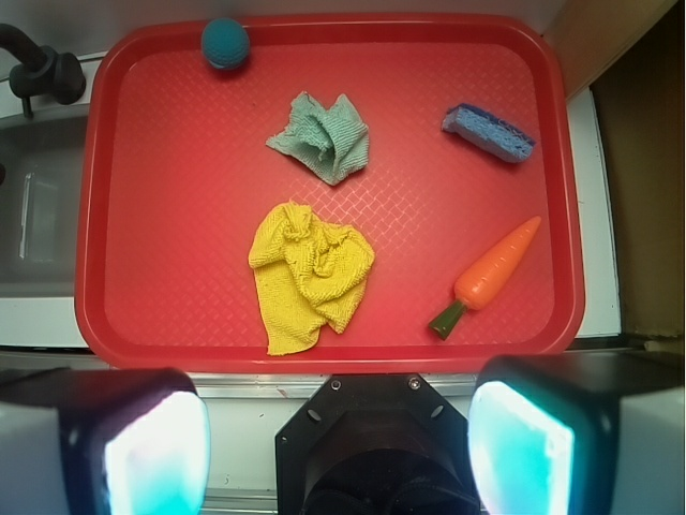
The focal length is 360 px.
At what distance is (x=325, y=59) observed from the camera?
30.5 centimetres

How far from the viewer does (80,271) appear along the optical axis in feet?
0.934

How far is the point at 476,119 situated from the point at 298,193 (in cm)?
15.2

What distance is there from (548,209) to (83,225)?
1.277 ft

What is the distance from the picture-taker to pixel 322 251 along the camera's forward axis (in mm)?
271

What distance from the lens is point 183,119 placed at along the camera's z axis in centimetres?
30.7

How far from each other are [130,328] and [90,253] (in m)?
0.071

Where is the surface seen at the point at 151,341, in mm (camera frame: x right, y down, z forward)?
(-145, 66, 290)

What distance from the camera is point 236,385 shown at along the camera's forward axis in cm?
28.4

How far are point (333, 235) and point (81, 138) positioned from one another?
0.258 meters

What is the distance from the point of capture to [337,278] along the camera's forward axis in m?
0.259

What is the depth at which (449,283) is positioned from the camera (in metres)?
0.282

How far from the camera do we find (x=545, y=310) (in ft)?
0.908

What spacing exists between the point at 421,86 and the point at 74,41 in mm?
329

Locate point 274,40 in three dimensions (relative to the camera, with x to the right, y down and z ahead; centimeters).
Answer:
(-4.5, -19.8, 30.6)

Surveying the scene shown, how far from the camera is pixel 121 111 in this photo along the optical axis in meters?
0.311

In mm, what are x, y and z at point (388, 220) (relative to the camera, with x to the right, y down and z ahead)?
(51, -34, 289)

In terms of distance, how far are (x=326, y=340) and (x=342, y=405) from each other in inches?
1.95
